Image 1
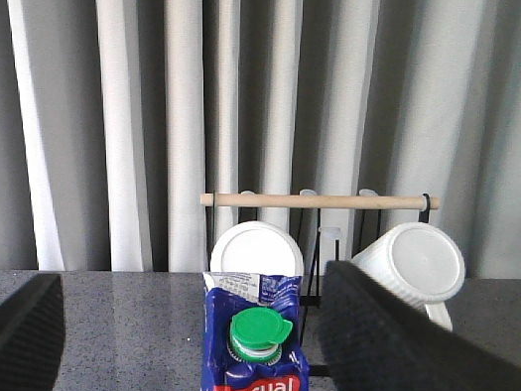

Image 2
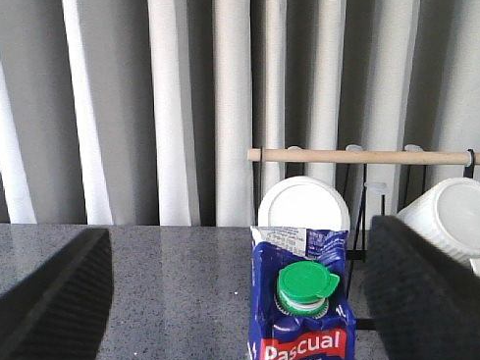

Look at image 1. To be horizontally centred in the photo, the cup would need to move left.
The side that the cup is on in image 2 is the right.
